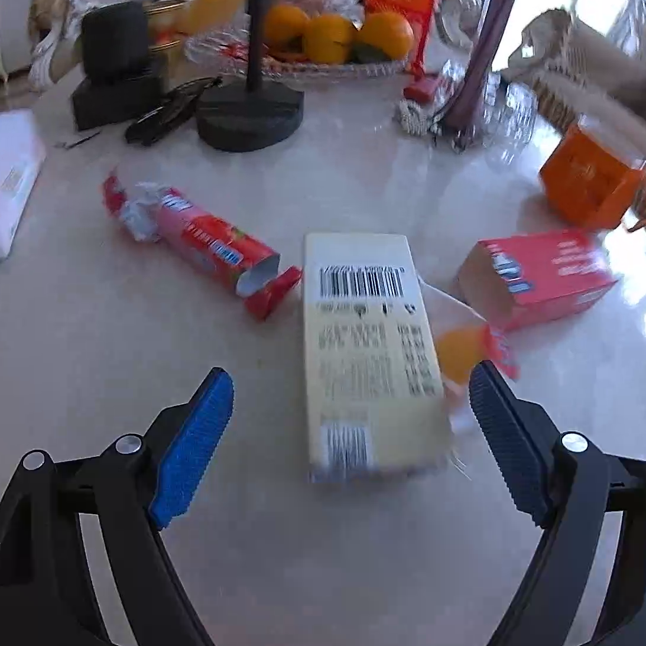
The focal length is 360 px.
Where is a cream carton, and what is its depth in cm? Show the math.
Pixel: (372, 358)
Edge pixels: (303, 357), (436, 351)
Apparent size = √((436 - 303)² + (357 - 351)²) = 133 px
Real size ≈ 4.6 cm
Distance from the camera = focal length × real size / apparent size = 360 × 4.6 / 133 = 12.5 cm
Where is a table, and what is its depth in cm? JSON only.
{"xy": [55, 370], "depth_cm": 13.3}
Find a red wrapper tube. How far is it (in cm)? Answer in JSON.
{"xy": [200, 243], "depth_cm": 17.5}
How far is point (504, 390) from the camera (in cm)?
9.3
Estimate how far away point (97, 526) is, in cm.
9.5
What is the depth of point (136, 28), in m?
0.246
